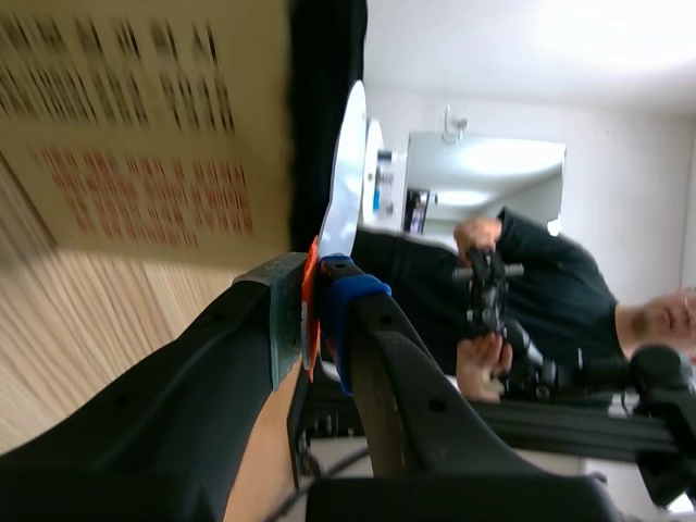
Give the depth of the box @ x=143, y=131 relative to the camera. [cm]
about 12.4 cm
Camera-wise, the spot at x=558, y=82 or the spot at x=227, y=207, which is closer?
the spot at x=227, y=207
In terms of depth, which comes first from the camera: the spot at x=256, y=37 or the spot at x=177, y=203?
the spot at x=256, y=37
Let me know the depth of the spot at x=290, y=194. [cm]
about 12.5 cm
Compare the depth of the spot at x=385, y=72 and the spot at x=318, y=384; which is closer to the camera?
the spot at x=318, y=384
